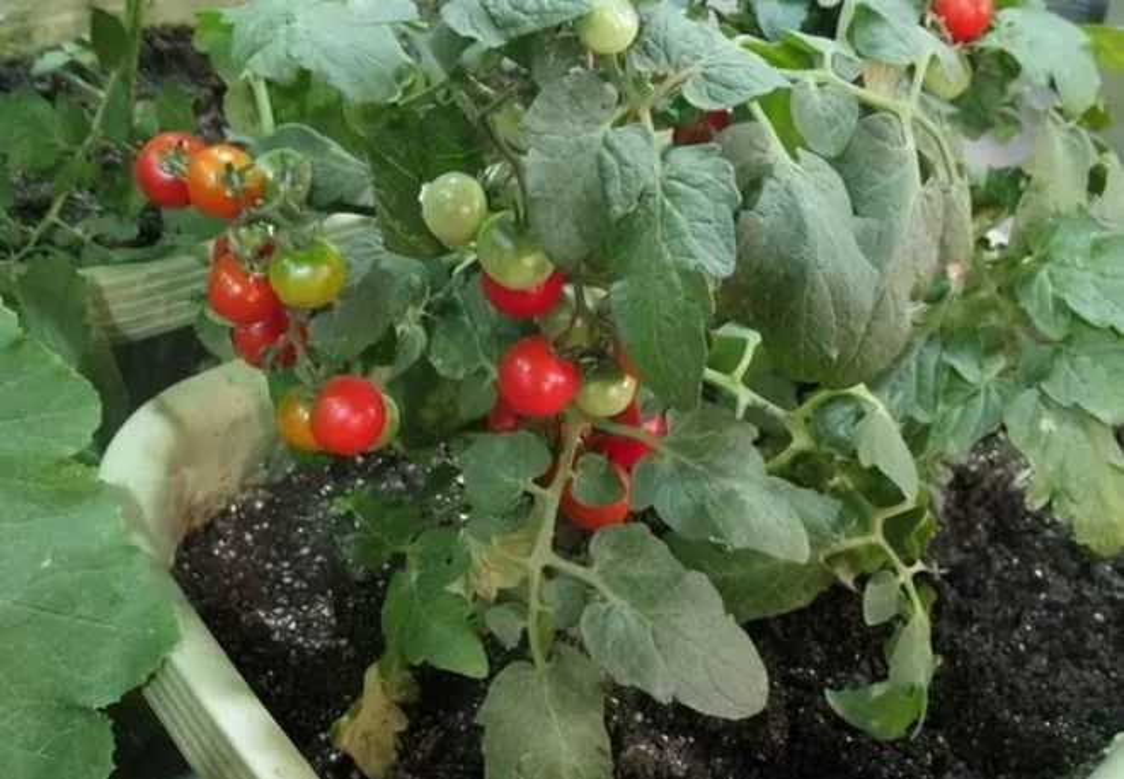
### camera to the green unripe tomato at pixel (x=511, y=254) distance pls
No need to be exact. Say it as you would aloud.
Sixty-eight centimetres.

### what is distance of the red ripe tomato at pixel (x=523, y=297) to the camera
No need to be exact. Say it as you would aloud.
Seventy centimetres.

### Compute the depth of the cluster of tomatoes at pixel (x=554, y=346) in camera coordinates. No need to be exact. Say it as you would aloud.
Seventy-five centimetres.

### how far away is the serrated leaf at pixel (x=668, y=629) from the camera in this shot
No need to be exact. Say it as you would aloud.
Seventy-four centimetres.

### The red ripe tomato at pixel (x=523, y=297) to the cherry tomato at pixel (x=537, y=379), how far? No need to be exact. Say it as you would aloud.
Three centimetres.

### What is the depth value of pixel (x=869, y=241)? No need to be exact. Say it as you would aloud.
Seventy-one centimetres.

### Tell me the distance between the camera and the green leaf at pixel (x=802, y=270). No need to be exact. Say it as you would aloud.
Sixty-eight centimetres.

